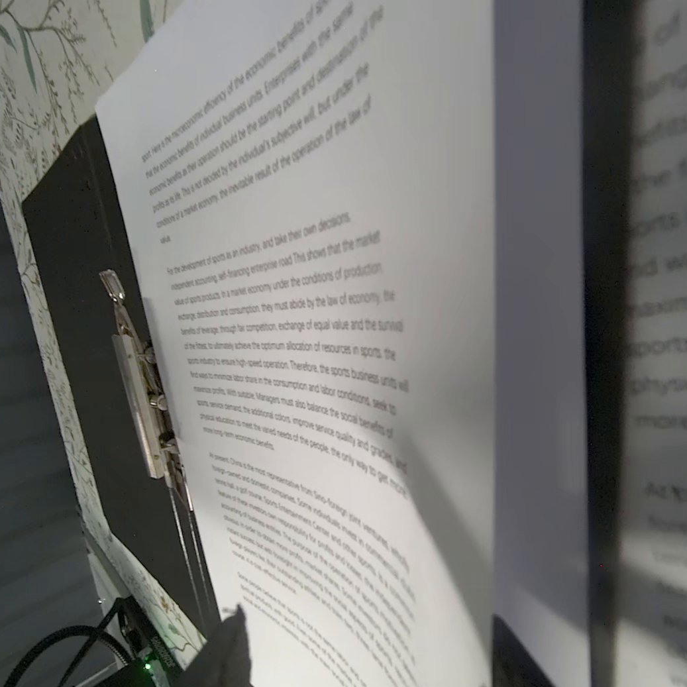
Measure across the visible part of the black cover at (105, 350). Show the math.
Physical span ≈ 30.0 cm
Edge pixels: (59, 156), (162, 585)
Span in the image = √((162 − 59)² + (585 − 156)²) = 441 px
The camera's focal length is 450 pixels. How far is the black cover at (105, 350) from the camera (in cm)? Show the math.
Depth = focal length × physical span / span in the image = 450 × 30.0 / 441 = 30.6 cm
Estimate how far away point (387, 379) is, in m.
0.117
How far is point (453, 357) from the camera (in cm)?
10.1
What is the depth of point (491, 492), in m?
0.100
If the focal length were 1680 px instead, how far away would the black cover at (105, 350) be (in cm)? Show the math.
Depth = focal length × physical span / span in the image = 1680 × 30.0 / 441 = 114.3 cm
